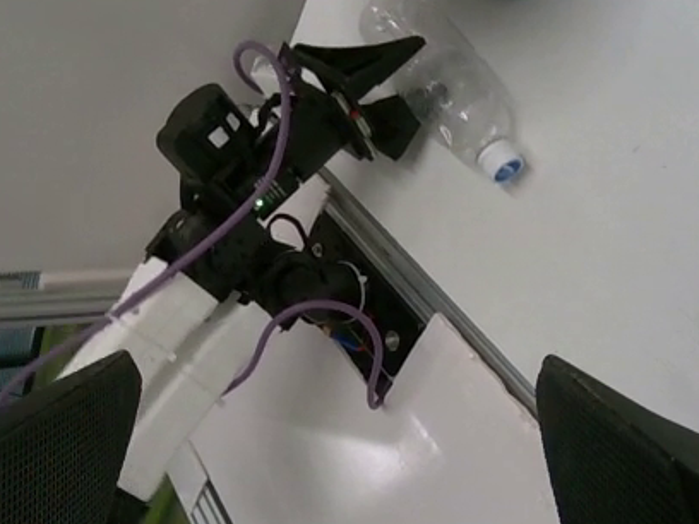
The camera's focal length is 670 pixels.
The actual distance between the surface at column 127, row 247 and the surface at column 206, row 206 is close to 443 mm.
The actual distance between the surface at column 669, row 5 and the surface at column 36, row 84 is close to 620 mm.
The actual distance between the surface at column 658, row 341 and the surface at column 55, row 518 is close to 455 mm.
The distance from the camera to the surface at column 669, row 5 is 469 mm.
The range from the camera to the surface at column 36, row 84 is 733 mm.
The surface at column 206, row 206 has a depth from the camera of 556 mm.
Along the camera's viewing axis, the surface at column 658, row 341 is 474 mm out.
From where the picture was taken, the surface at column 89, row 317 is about 915 mm away.
